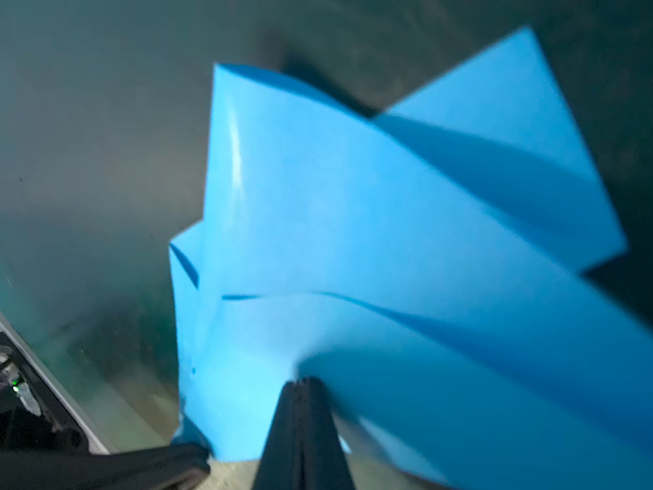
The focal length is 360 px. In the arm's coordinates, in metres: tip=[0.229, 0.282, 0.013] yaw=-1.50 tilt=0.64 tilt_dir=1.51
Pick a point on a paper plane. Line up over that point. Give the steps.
Paper plane: pixel (332, 231)
Spot straight below the gripper: (304, 383)
Error right in the image ≈ 0.010 m
Error up in the image ≈ 0.049 m
Image right, in the arm's axes = (cos(yaw), sin(yaw)) = (cos(-1.50), sin(-1.50)) = (0.071, -0.997)
Image up, in the arm's axes = (-sin(yaw), cos(yaw)) = (0.997, 0.071)
Move = error right × image right + error up × image up = 0.010 × (0.071, -0.997) + 0.049 × (0.997, 0.071) = (0.050, -0.006) m
Target = tip + move = (0.229, 0.282) + (0.050, -0.006) = (0.279, 0.276) m
Distance to move = √(0.050² + (-0.006)²) = 0.050 m
Lined up before the move (within 0.02 m)? 0.050 ≥ 0.02, so no
